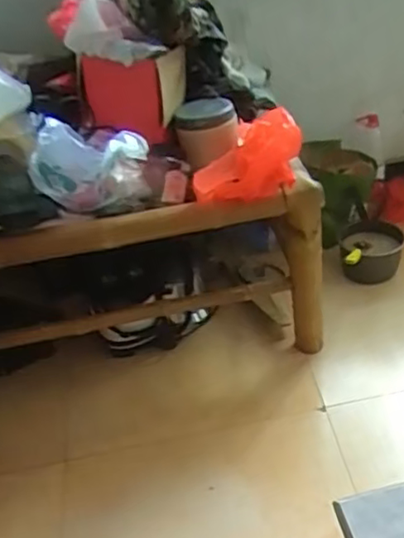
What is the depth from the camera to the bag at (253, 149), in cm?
121.9
